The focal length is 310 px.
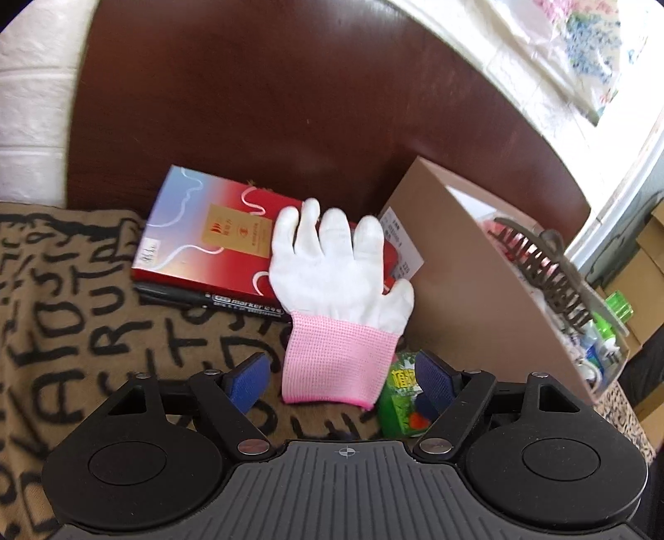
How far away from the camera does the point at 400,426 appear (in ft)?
0.58

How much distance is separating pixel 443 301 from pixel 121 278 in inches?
9.31

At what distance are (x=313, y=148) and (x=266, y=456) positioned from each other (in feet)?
0.83

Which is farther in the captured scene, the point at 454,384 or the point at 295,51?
the point at 295,51

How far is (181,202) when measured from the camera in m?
0.20

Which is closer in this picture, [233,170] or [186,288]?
[186,288]

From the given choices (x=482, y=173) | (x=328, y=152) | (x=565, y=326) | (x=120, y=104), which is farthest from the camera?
(x=482, y=173)

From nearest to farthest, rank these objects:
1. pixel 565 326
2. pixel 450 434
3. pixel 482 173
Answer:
pixel 450 434 < pixel 565 326 < pixel 482 173

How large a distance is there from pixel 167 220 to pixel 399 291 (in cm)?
17.8

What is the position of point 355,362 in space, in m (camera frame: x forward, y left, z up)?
(0.188, -0.007, -0.049)

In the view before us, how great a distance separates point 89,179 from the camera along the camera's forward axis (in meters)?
0.19

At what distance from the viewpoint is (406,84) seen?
23.6 cm

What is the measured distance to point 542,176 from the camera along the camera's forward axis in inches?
14.99

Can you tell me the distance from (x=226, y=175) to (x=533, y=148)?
0.38 meters

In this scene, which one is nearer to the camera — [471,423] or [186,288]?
[471,423]

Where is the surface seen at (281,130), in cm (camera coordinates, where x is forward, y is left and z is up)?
(23.5, 5.3, 12.7)

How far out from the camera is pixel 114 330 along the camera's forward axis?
0.14 meters

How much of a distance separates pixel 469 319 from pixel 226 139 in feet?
0.78

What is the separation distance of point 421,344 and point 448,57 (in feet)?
0.87

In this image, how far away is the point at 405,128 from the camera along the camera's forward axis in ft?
0.88

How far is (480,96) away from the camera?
26.1 cm

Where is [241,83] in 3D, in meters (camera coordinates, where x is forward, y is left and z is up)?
(0.193, 0.079, 0.153)

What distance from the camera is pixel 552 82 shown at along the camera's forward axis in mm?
284
